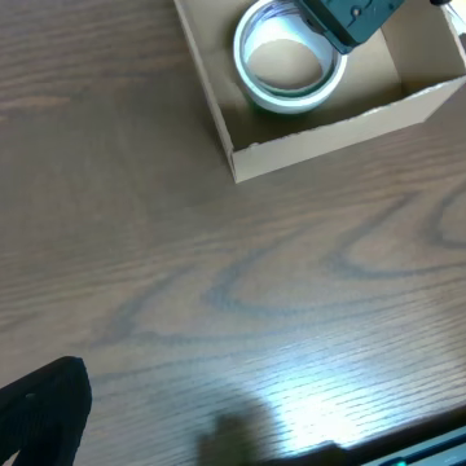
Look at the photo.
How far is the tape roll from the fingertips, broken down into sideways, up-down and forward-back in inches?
It needs 0 inches to the left, 3 inches up and 14 inches forward.
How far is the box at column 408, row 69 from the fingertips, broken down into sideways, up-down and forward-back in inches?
It needs 5 inches to the right, 1 inch up and 14 inches forward.
